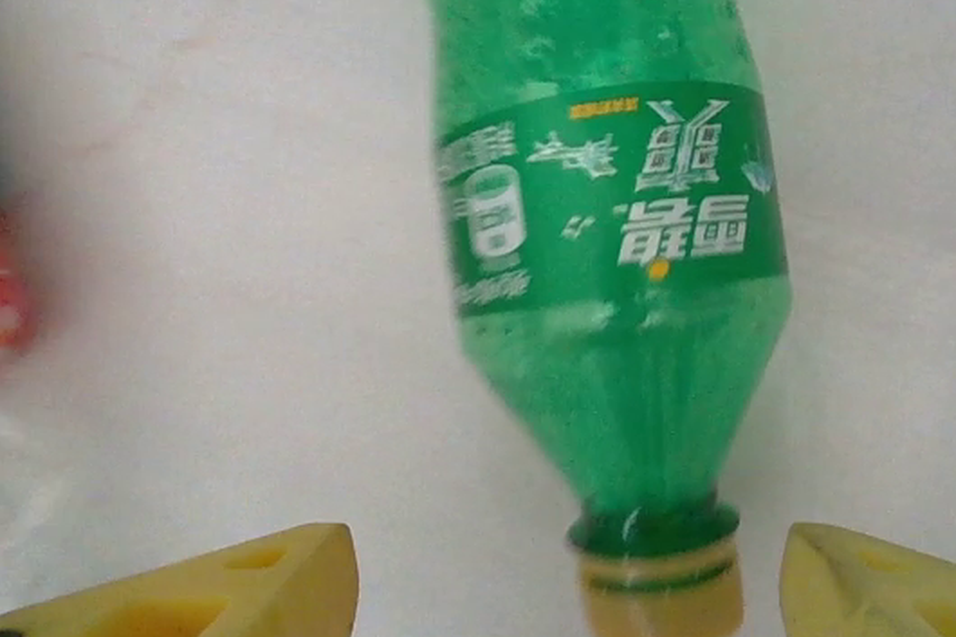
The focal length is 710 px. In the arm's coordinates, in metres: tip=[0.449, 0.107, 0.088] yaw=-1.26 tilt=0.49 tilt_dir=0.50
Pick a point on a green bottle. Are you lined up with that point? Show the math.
Green bottle: at (599, 217)
Spot straight below the gripper: (581, 520)
Gap right in the picture ≈ 0.004 m
Gap up in the picture ≈ 0.047 m
Picture right, in the arm's axes = (cos(yaw), sin(yaw)) = (cos(-1.26), sin(-1.26)) = (0.306, -0.952)
Picture up, in the arm's axes = (-sin(yaw), cos(yaw)) = (0.952, 0.306)
Move = gap right × picture right + gap up × picture up = 0.004 × (0.306, -0.952) + 0.047 × (0.952, 0.306) = (0.046, 0.011) m
Goal = tip + move = (0.449, 0.107) + (0.046, 0.011) = (0.495, 0.118) m
Length of the move = √(0.046² + 0.011²) = 0.047 m
Lined up (within 0.02 m)? 0.047 ≥ 0.02, so no
